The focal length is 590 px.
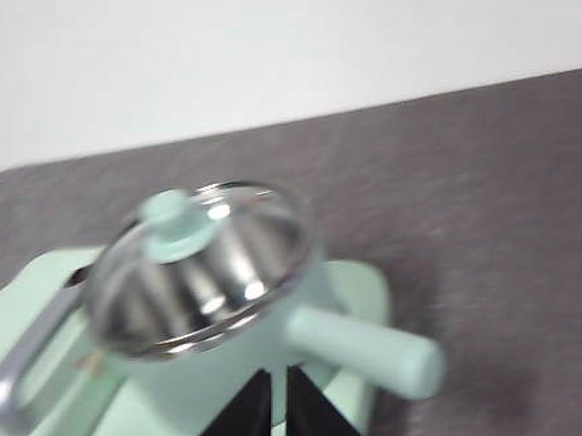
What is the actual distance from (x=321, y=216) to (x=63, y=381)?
313mm

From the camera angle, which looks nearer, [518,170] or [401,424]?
[401,424]

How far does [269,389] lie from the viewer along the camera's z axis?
118 mm

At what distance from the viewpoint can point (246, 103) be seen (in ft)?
2.78

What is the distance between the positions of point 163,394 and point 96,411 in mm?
94

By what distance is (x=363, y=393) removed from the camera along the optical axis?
36.2 centimetres

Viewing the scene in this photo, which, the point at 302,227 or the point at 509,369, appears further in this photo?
the point at 509,369

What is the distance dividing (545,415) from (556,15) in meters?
0.47

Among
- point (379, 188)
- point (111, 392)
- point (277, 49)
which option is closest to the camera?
point (111, 392)

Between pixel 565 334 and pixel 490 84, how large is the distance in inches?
15.84

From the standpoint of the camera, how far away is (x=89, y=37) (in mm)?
854

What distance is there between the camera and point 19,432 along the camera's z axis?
1.202 ft

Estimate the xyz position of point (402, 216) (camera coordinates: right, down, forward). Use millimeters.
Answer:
(108, -2, 576)

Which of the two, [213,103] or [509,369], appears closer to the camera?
[509,369]

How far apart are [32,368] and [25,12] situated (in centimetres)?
65.3

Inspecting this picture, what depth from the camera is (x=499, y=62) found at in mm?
712

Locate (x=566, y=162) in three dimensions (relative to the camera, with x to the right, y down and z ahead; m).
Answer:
(0.255, -0.051, 0.562)

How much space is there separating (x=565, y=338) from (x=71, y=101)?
793 millimetres

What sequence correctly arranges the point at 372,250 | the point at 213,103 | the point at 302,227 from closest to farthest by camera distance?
the point at 302,227
the point at 372,250
the point at 213,103

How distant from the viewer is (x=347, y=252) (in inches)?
21.98

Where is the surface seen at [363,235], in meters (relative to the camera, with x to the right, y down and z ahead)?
(0.070, 0.017, 0.573)

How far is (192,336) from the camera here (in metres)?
0.31

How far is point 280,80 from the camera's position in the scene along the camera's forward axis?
2.660 ft
